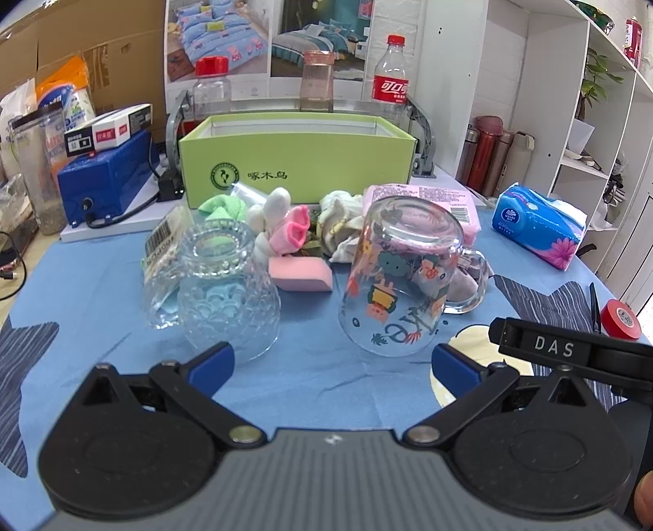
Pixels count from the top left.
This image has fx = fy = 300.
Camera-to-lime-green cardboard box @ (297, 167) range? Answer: 32.9 centimetres.
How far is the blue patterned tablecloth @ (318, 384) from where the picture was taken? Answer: 19.6 centimetres.
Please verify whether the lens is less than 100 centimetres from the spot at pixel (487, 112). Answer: Yes.
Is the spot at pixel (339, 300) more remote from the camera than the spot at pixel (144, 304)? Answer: Yes.
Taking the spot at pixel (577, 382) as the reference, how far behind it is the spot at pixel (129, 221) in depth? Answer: 23.9 centimetres.
